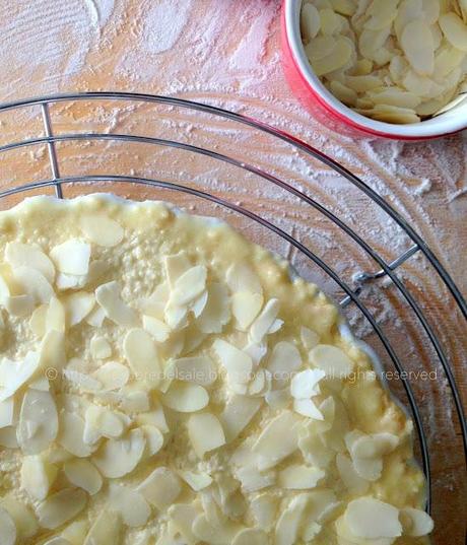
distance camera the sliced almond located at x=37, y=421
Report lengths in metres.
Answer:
0.38 m
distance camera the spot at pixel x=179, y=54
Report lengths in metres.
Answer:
0.47 m
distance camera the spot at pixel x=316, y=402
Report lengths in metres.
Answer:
0.39 m
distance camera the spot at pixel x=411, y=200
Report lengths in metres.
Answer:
0.47 m
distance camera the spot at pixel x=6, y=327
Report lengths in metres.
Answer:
0.39 m
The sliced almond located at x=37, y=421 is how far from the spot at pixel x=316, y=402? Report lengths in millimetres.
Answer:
97 mm
